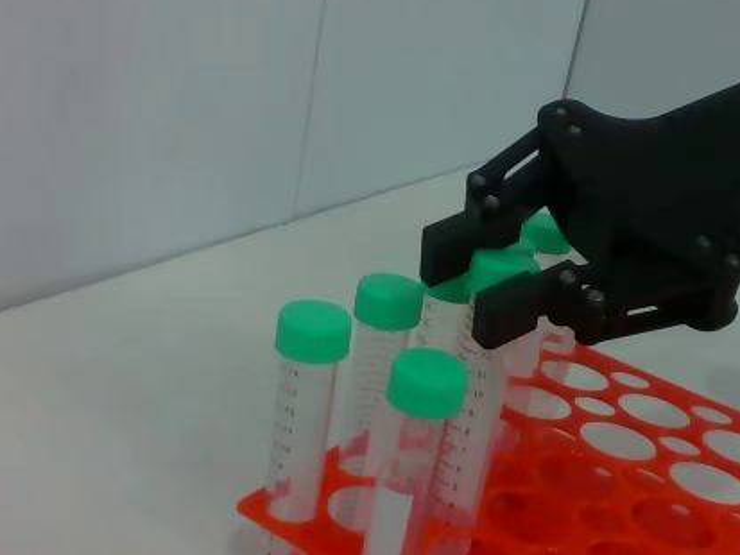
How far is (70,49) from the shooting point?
515 millimetres

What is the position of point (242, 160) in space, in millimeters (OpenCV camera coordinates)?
(-75, -69, 649)

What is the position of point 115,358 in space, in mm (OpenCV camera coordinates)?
(-115, 37, 502)

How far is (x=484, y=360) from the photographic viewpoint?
0.338 meters

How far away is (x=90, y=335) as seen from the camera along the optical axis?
518 mm

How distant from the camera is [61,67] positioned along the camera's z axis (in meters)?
0.513

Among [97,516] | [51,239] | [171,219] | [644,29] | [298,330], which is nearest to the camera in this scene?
[298,330]

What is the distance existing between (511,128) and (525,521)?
2.124 feet

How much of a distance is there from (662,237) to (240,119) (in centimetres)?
36.7

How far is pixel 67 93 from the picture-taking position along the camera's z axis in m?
0.521

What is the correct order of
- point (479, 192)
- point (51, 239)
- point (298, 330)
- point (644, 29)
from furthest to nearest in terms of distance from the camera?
point (644, 29) > point (51, 239) > point (479, 192) > point (298, 330)

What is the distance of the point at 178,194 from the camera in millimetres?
610

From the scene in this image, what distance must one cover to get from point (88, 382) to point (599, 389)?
0.219 m

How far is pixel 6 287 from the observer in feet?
1.734

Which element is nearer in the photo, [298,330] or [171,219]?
[298,330]

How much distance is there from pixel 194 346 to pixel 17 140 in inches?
4.83

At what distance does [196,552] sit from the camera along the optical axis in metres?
0.384

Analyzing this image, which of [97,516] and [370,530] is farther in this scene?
[97,516]

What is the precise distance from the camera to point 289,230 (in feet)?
2.285

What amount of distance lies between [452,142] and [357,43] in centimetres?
18.0

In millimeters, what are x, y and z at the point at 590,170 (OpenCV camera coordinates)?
(67, -32, 331)

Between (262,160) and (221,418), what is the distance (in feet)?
0.769

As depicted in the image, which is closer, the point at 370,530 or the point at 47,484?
the point at 370,530
